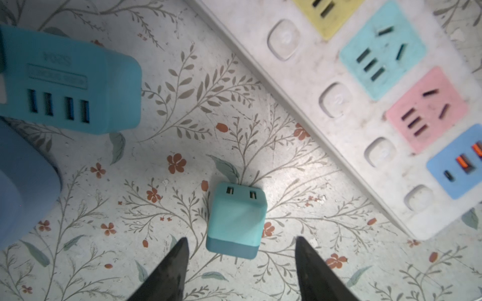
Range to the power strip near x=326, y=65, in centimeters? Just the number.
9.2
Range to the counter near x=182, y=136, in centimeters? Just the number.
13.5
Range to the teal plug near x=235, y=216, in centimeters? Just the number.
12.2
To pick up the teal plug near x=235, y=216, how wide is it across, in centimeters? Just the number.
4.1
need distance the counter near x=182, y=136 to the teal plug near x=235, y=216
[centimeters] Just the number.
7.1
